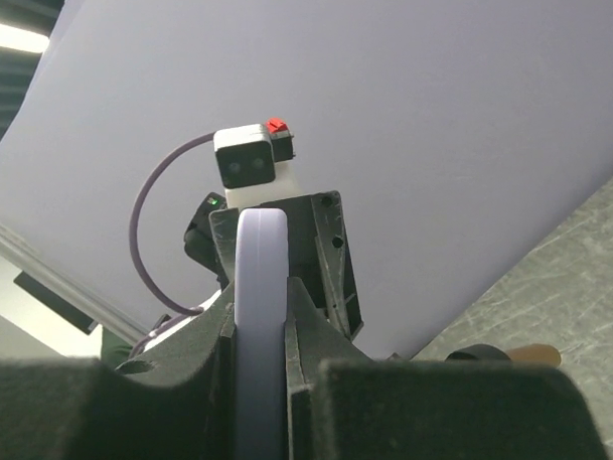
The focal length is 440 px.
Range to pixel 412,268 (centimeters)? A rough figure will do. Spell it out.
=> eighty-five centimetres
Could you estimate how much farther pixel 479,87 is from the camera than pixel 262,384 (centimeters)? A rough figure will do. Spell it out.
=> sixty-five centimetres
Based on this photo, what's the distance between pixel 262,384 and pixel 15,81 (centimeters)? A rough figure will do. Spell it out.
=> three hundred fifty-seven centimetres
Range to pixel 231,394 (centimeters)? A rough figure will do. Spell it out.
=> nine centimetres
